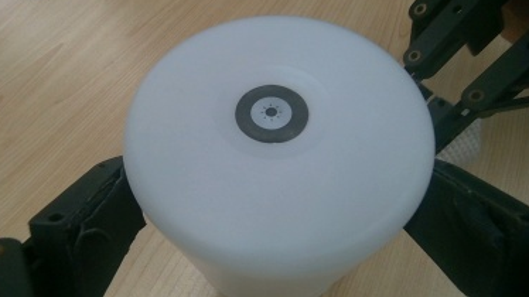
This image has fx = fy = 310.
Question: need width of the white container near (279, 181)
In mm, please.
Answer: 69

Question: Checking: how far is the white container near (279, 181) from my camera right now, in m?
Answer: 0.065

